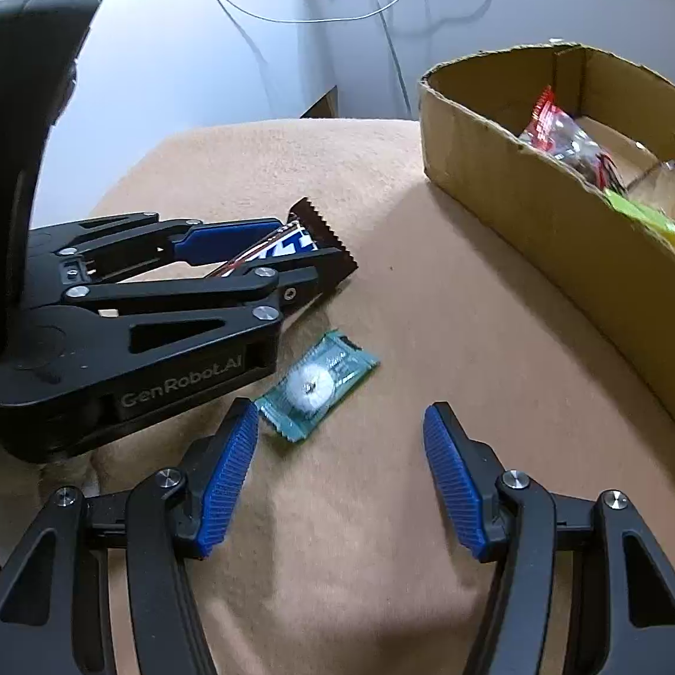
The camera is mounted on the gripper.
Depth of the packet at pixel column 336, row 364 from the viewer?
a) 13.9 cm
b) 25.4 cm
a

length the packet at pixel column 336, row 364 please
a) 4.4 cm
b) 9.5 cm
a

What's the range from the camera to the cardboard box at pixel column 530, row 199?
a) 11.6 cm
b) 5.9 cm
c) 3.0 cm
a

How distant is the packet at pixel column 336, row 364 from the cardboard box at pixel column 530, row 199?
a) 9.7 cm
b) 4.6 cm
a

